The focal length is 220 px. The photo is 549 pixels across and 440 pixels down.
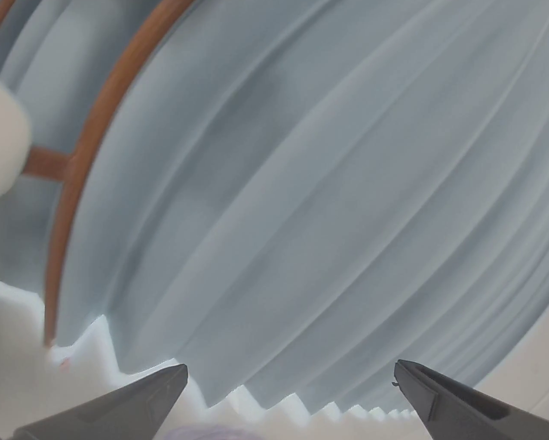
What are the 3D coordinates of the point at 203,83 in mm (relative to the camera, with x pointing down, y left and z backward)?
(-166, 85, -247)

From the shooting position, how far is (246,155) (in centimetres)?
27.1

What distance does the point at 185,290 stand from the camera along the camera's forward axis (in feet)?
1.04

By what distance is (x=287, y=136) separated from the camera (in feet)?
0.81

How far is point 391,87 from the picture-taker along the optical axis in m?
0.31

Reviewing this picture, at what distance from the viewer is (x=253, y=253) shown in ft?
1.24

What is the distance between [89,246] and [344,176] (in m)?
0.39

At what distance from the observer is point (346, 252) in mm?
326

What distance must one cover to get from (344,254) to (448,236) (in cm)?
24.2

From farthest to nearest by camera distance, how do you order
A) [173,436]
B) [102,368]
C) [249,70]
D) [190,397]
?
1. [190,397]
2. [102,368]
3. [249,70]
4. [173,436]

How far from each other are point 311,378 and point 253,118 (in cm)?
53.3

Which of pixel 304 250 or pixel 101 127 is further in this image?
pixel 304 250

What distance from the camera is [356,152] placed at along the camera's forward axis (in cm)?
34.6

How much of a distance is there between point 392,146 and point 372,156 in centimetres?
3.6

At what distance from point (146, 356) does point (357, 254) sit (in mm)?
460

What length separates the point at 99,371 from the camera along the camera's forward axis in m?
0.34

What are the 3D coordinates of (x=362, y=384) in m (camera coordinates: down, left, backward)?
(0.564, -0.305, -0.608)

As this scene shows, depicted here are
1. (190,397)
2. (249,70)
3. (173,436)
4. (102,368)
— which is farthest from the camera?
(190,397)

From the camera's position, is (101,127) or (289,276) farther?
(289,276)

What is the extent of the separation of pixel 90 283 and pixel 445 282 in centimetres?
77.6

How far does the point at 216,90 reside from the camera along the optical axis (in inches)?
10.81

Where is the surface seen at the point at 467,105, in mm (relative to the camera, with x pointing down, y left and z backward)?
(-208, -316, -283)
